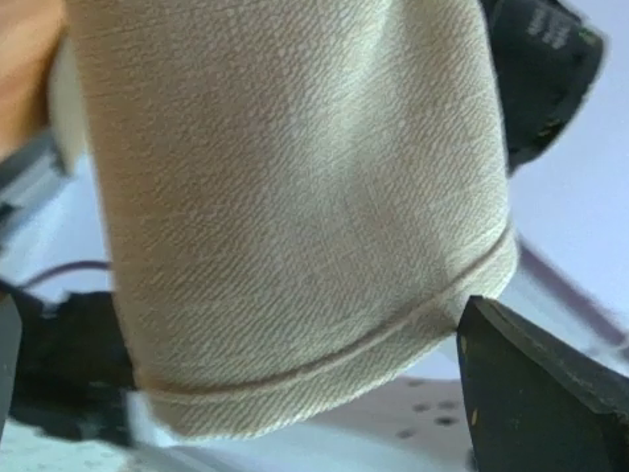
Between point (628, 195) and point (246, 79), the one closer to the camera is point (246, 79).
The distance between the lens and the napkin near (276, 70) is 0.132 meters.
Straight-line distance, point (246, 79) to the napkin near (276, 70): 0.005 meters.
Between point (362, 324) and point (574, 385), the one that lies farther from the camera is point (362, 324).
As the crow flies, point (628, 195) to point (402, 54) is 0.699 meters.
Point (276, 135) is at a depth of 0.136 meters.
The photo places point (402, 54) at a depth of 0.143 meters.
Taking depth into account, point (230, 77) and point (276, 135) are 0.012 meters apart.
